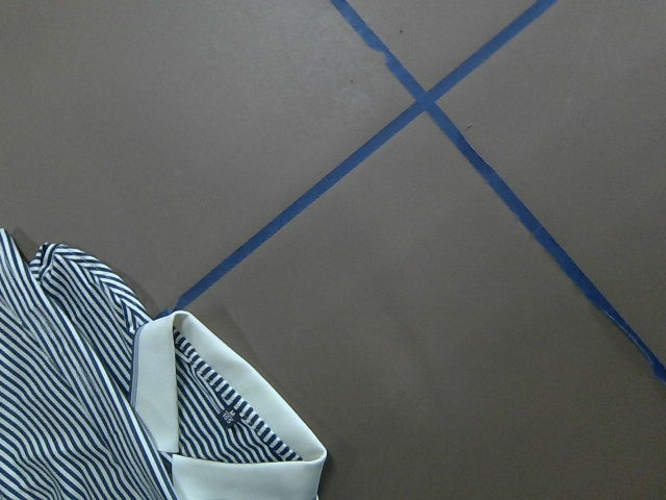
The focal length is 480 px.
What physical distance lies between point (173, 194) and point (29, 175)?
0.470 feet

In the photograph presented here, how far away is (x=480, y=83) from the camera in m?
0.37

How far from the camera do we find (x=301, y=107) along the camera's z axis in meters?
0.40

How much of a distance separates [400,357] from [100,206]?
0.29 meters

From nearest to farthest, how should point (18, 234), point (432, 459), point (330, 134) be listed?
point (432, 459) < point (330, 134) < point (18, 234)

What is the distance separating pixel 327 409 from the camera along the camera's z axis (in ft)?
1.23

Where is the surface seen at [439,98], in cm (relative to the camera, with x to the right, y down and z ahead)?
(8.2, -11.7, 37.6)

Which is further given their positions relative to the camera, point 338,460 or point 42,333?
point 42,333

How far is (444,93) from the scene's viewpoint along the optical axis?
1.232ft

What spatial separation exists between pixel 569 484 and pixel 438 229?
0.20m

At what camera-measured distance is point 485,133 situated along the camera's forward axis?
0.37 m

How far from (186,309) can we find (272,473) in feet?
0.48

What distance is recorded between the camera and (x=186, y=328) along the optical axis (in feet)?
1.27

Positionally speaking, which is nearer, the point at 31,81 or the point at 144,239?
the point at 144,239

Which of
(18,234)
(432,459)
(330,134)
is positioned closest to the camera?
(432,459)

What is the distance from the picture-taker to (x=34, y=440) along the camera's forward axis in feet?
1.32

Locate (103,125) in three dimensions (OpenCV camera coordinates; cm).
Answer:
(-20.5, -10.9, 42.6)

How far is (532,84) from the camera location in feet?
1.20

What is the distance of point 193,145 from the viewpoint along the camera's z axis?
41.0cm

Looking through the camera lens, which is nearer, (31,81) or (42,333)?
(42,333)

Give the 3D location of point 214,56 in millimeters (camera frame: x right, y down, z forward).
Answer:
(-102, -164, 413)

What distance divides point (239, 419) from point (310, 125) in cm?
24.1

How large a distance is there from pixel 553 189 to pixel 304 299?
206 millimetres
